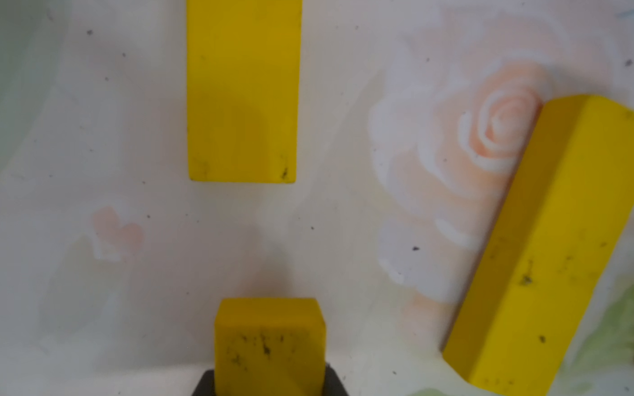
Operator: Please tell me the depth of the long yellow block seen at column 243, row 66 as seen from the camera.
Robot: About 0.080 m.
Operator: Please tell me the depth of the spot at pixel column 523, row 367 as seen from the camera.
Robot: About 0.106 m.
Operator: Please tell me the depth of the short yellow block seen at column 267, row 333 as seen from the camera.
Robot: About 0.078 m.
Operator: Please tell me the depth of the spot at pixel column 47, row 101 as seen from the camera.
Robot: About 0.082 m.
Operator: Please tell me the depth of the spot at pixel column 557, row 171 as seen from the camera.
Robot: About 0.103 m.
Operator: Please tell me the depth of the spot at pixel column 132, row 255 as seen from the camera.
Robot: About 0.091 m.
